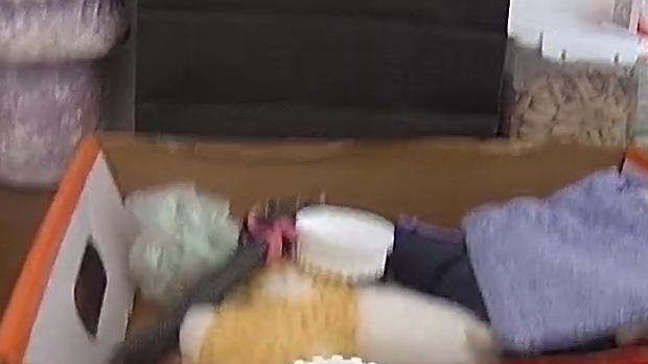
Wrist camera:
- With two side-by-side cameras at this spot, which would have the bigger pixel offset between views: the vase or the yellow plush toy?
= the yellow plush toy
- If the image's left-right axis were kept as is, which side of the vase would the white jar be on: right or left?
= right
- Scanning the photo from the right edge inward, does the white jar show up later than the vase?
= no
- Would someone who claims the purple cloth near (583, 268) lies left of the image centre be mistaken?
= yes
